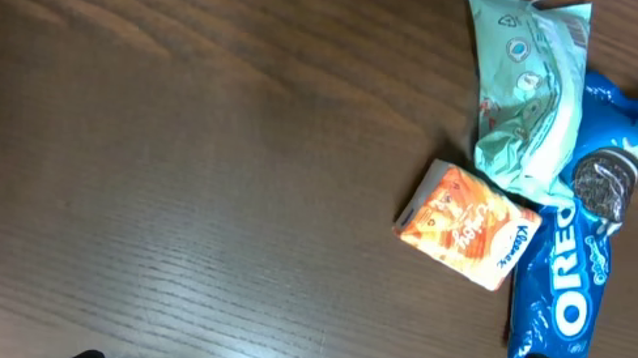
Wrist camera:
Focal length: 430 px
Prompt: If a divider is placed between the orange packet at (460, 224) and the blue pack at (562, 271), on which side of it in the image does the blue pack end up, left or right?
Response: right

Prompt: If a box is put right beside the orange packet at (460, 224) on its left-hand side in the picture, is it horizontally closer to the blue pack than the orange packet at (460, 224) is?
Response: no

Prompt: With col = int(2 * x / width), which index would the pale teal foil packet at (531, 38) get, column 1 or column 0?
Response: column 1

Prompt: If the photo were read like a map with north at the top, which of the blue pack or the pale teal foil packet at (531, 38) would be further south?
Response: the blue pack

